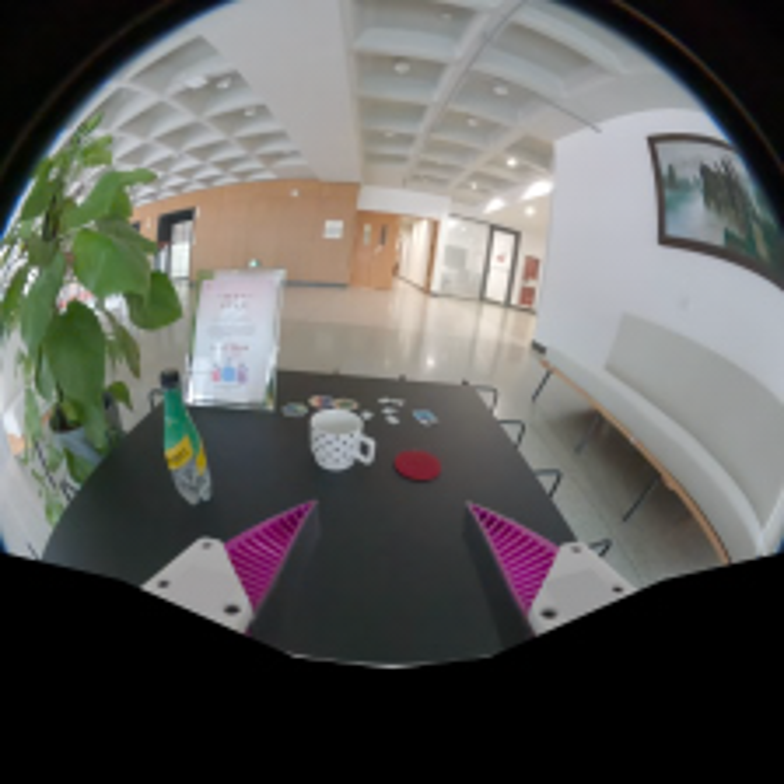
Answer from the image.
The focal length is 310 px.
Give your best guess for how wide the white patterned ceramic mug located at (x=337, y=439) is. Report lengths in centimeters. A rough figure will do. 10 centimeters
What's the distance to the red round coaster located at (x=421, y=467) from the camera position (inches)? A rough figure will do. 22 inches
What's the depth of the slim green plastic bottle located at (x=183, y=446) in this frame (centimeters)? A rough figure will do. 33 centimeters
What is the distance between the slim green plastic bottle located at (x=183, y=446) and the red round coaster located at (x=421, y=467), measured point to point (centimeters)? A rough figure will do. 41 centimeters
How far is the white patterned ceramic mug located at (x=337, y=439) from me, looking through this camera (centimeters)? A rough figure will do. 49 centimeters
